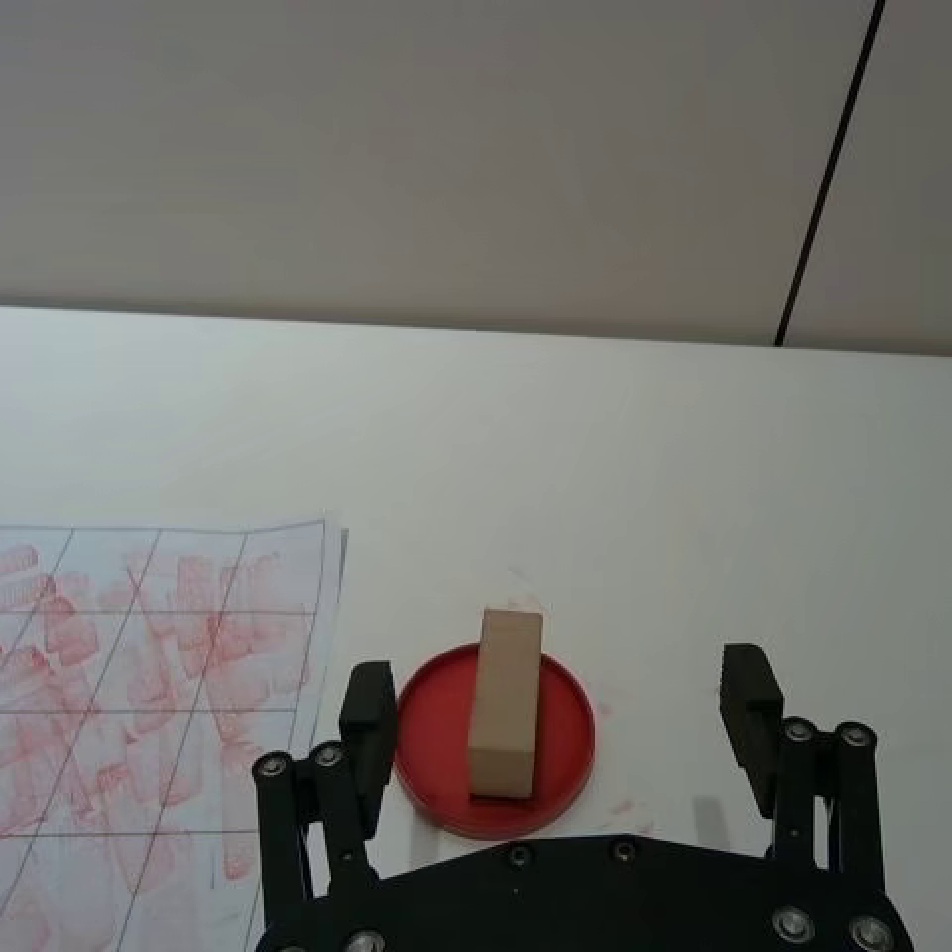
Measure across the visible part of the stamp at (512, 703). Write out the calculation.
True size ≈ 1.8 cm
Edge pixels: (475, 701), (538, 706)
Apparent size = √((538 − 475)² + (706 − 701)²) = 63 px
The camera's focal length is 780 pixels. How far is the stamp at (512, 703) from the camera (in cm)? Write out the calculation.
Depth = focal length × true size / apparent size = 780 × 1.8 / 63 = 22.3 cm
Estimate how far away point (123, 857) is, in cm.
21.8
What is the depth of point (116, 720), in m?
0.25
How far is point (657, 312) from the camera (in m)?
0.40
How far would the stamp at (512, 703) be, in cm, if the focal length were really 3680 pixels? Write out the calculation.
Depth = focal length × true size / apparent size = 3680 × 1.8 / 63 = 105.1 cm
